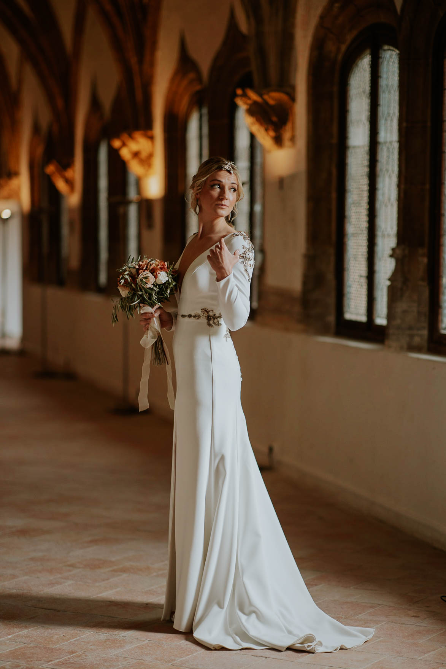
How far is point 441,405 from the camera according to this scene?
4930 mm

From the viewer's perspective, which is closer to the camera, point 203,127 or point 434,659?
point 434,659

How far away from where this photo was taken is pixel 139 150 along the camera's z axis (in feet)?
31.9

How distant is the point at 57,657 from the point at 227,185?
2.05 m

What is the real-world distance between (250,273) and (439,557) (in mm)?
2162

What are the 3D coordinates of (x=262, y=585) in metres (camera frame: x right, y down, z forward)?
(0.16, 1.05, 3.64)

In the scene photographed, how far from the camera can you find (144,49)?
9.52 metres

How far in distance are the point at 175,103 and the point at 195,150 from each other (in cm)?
55

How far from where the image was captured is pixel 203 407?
144 inches

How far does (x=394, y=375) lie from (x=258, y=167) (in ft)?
9.88

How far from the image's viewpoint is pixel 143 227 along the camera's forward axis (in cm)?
1027

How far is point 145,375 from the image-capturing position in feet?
12.9

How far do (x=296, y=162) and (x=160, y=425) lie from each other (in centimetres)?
343

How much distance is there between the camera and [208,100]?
823 centimetres

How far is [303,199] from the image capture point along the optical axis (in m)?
6.51

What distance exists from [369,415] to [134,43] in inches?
225

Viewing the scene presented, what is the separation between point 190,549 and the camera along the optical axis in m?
3.62

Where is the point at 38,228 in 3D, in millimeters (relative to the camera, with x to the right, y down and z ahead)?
(-3163, -1819, 14969)

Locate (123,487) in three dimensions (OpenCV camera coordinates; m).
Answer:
(-0.74, 1.13, 6.45)

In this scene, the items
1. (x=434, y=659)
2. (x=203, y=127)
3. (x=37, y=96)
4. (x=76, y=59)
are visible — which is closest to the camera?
(x=434, y=659)

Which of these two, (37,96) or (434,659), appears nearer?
(434,659)

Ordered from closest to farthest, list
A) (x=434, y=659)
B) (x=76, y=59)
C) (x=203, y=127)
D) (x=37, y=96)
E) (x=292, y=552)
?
(x=434, y=659)
(x=292, y=552)
(x=203, y=127)
(x=76, y=59)
(x=37, y=96)

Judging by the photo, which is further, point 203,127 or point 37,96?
point 37,96
